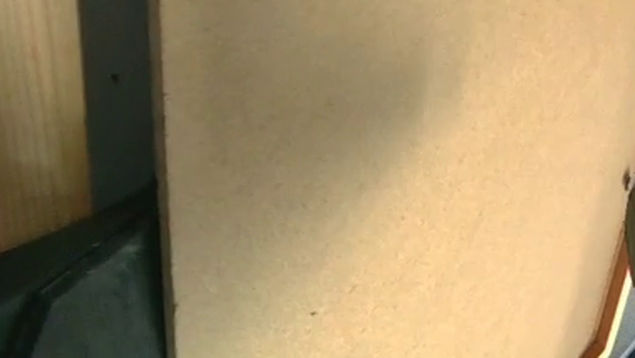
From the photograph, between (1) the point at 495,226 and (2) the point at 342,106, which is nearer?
(2) the point at 342,106

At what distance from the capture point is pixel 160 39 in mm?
113

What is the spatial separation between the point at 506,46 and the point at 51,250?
14.2 centimetres

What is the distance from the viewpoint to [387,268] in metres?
0.199

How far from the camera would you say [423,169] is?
7.63 inches

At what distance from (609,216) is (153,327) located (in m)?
0.295

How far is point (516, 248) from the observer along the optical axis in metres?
0.273

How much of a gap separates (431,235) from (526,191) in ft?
0.217

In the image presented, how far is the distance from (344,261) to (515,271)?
12.4cm

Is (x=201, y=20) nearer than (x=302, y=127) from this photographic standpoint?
Yes

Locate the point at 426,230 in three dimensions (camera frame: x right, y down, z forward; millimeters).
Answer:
(32, 15, 209)

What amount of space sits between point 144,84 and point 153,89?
0.011 metres

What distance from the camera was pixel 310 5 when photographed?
0.135m

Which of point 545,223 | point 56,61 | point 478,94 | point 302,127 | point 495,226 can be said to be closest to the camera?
point 56,61

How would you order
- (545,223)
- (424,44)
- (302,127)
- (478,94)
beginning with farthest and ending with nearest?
(545,223) → (478,94) → (424,44) → (302,127)

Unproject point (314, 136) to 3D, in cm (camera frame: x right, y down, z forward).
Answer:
(0.0, -0.9, 15.2)

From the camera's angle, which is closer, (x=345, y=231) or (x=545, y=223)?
(x=345, y=231)

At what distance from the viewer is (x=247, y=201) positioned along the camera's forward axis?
14.3 cm

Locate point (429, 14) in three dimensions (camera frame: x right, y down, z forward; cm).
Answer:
(2.7, -3.9, 16.8)

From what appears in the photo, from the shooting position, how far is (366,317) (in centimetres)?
20.0

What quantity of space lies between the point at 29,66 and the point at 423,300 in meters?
0.145

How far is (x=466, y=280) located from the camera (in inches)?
9.71

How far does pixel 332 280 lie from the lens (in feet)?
0.589
